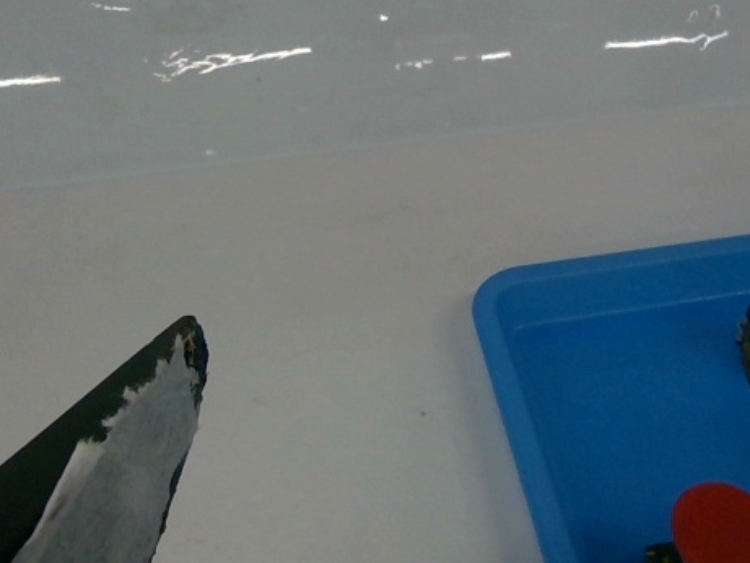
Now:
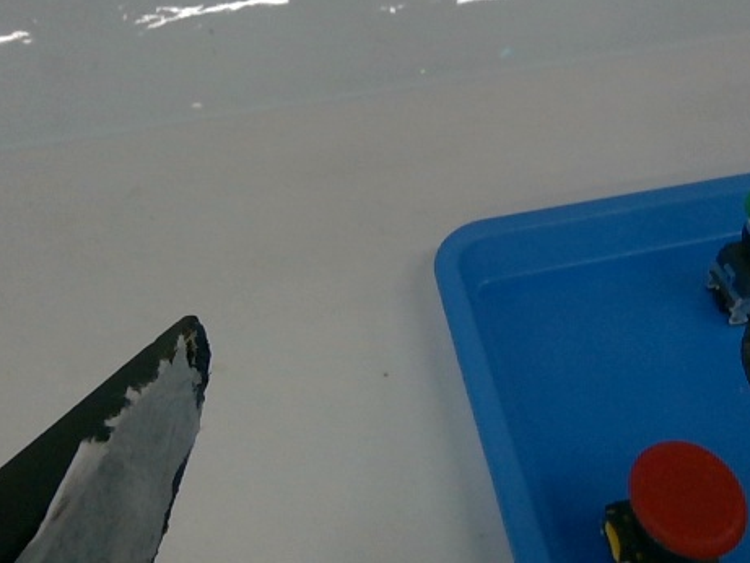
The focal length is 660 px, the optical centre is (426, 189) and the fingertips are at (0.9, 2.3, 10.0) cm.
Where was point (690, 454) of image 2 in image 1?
[731, 496]
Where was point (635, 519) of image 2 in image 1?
[677, 558]
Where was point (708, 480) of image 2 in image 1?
out of view
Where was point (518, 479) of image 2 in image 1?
[557, 520]
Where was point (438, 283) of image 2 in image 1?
[476, 326]
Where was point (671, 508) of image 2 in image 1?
[715, 544]
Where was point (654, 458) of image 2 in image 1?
[696, 497]
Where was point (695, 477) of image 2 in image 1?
[737, 516]
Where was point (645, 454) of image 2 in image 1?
[686, 494]
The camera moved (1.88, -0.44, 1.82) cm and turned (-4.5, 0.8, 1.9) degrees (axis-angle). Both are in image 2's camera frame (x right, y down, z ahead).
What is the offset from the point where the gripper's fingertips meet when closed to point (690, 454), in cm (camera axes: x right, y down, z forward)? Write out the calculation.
Same point in image 1: (731, 496)
Lens distortion: small
With the camera's turn undone = (731, 496) rotated by (4.5, -0.8, -1.9) degrees = (719, 424)
Shift in y = 424 - 454 = -30 px
Pixels from centre = 424 - 189 = 235 px
Depth = (focal length * move down - pixels from centre * move ahead) / shift = (660 * (-0.44) - 235 * 1.82) / (-30) = (-290.4 - 427.7) / (-30) = -718.1 / (-30) = 23.9 cm
Right of the camera = (x - centre x) * depth / focal length = (690 - 426) * 23.9 / 660 = 9.6 cm
Down from the camera = (y - centre y) * depth / focal length = (454 - 189) * 23.9 / 660 = 9.6 cm
From the fingertips = (right, down, depth) - fingertips = (9.6, 9.6, 23.9) - (0.9, 2.3, 10.0) = (8.7, 7.3, 13.9) cm
Would the fingertips close on that exact spot? no
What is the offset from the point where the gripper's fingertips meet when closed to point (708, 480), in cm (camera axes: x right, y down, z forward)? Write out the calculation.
Same point in image 1: out of view, so can't triangulate
Estimated depth ≈ 22.5 cm
Right of the camera = (x - centre x) * depth / focal length = (708 - 426) * 22.5 / 660 = 9.6 cm
Down from the camera = (y - centre y) * depth / focal length = (480 - 189) * 22.5 / 660 = 9.9 cm
From the fingertips = (right, down, depth) - fingertips = (9.6, 9.9, 22.5) - (0.9, 2.3, 10.0) = (8.7, 7.6, 12.5) cm
Would the fingertips close on that exact spot? no
